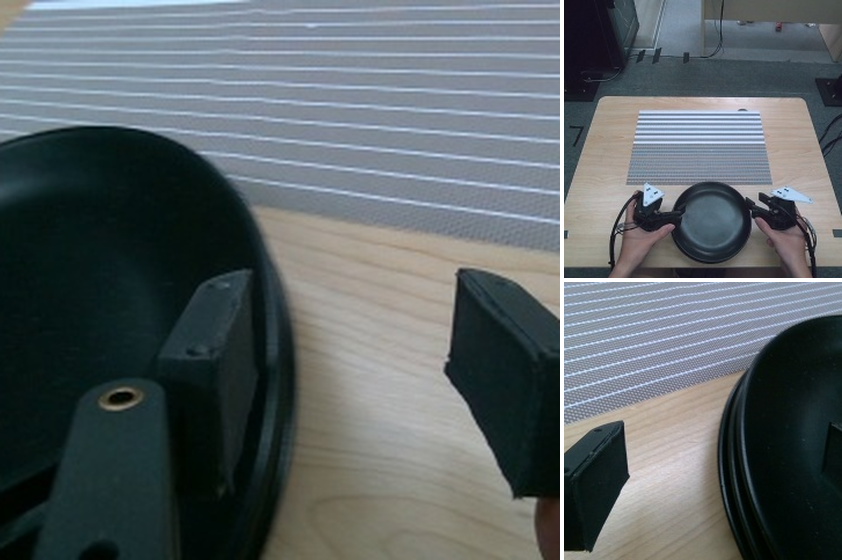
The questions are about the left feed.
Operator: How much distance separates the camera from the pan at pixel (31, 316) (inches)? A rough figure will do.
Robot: 8in
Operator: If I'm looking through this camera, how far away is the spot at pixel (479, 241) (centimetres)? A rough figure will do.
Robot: 17cm
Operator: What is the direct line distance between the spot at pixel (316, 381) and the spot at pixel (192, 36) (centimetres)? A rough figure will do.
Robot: 24cm
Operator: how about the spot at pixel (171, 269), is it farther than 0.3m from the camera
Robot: no
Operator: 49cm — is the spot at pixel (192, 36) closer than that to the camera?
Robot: yes
